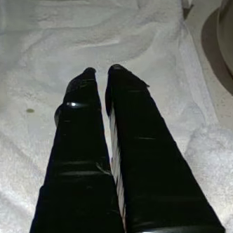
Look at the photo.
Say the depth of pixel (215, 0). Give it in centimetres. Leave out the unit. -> 63.8
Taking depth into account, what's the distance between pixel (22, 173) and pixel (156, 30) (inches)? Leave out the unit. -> 10.8
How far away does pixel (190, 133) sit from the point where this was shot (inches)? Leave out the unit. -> 17.8
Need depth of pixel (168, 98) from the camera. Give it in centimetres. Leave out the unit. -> 49.9
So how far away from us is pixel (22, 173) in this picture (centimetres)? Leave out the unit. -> 40.5
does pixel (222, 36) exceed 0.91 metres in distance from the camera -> no
